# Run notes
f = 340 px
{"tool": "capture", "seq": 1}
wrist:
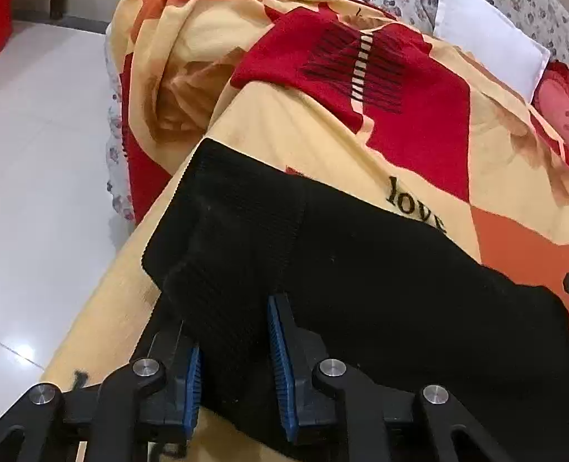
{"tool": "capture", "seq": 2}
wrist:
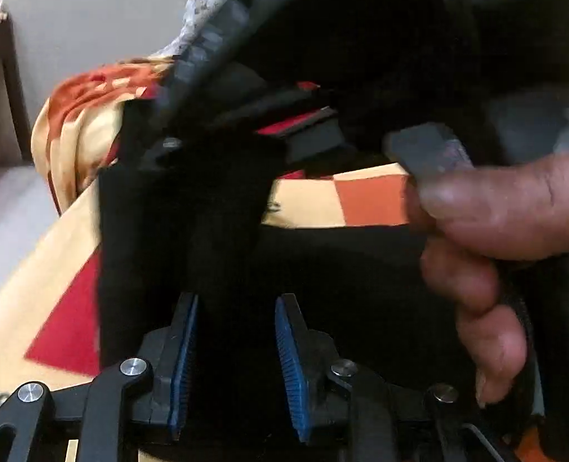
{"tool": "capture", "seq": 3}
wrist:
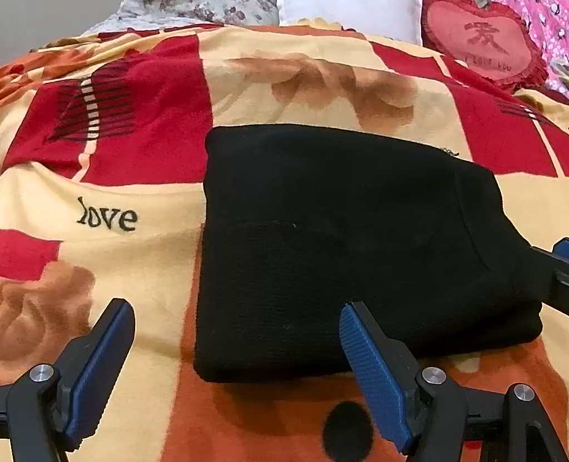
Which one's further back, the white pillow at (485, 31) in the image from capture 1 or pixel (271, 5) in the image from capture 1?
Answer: white pillow at (485, 31) in the image from capture 1
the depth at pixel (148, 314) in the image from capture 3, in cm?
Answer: 18
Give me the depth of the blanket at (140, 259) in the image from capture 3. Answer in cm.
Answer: 21
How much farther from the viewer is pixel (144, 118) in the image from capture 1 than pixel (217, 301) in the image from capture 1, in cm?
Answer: 27
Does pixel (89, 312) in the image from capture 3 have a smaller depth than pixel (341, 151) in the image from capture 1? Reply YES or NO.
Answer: YES
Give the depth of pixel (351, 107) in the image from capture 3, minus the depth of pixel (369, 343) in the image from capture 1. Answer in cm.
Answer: 16
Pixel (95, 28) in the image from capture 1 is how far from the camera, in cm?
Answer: 115
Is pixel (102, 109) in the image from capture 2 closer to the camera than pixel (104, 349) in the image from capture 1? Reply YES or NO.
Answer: NO
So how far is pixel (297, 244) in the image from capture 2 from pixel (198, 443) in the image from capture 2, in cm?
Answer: 14
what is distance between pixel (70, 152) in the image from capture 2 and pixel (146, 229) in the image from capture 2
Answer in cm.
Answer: 40
